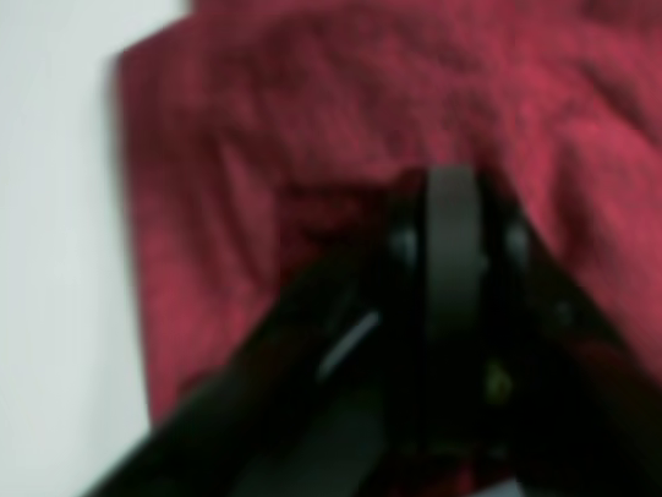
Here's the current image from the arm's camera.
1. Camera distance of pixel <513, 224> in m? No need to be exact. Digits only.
0.09
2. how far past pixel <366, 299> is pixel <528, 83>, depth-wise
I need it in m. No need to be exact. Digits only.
0.03
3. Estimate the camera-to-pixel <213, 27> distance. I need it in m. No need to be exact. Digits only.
0.14
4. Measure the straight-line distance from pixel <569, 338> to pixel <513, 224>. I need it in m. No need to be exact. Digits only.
0.02
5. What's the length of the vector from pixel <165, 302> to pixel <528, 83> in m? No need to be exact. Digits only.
0.08
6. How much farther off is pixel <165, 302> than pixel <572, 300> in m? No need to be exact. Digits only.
0.05
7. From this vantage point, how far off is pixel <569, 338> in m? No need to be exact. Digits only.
0.08
